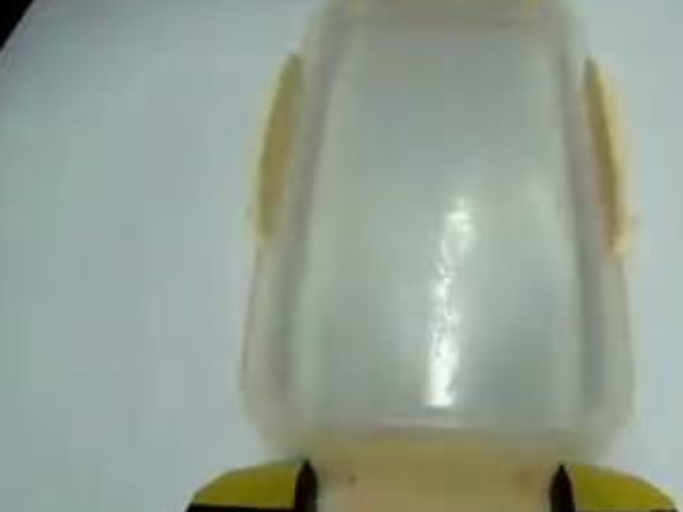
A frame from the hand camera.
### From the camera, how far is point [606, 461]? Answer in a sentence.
It's 4.8 inches away.

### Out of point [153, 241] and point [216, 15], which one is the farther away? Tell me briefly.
Point [216, 15], by depth.

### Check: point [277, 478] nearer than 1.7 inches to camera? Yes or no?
no

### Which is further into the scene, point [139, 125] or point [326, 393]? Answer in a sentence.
Point [139, 125] is further.

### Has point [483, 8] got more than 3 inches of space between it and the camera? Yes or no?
yes

